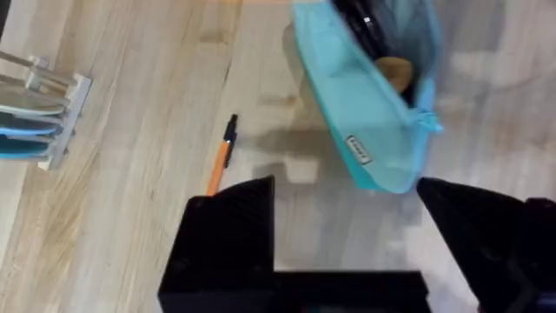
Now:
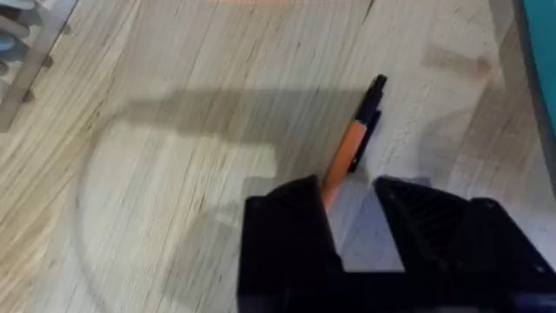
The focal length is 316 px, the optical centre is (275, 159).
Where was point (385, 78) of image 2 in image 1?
[236, 116]
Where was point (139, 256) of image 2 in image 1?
[124, 226]
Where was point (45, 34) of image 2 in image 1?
[70, 120]
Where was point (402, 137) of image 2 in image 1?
[252, 145]
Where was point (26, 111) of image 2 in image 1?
[65, 158]
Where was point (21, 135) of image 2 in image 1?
[64, 170]
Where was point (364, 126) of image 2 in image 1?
[228, 142]
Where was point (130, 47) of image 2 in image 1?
[110, 119]
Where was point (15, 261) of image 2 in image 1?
[65, 234]
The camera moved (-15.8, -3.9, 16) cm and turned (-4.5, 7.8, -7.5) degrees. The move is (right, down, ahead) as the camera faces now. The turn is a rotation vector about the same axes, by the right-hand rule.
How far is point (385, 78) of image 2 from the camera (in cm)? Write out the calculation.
In image 1: (236, 116)
Lens distortion: small
Corrected for the turn = (236, 116) rotated by (4.5, -7.8, 7.5) degrees = (198, 81)
Parallax in x = 198 − 385 = -187 px
Pixels from centre = 198 − 275 = -77 px
Depth = (focal length × move right − pixels from centre × move ahead) ÷ parallax = (316 × (-15.8) − (-77) × 16) ÷ (-187) = (-4992.8 − (-1232)) ÷ (-187) = -3760.8 ÷ (-187) = 20.1 cm
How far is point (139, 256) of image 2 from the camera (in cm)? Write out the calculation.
In image 1: (124, 226)
Lens distortion: small
Corrected for the turn = (124, 226) rotated by (4.5, -7.8, 7.5) degrees = (63, 180)
Parallax in x = 63 − 139 = -76 px
Pixels from centre = 63 − 275 = -212 px
Depth = (focal length × move right − pixels from centre × move ahead) ÷ parallax = (316 × (-15.8) − (-212) × 16) ÷ (-76) = (-4992.8 − (-3392)) ÷ (-76) = -1600.8 ÷ (-76) = 21.1 cm
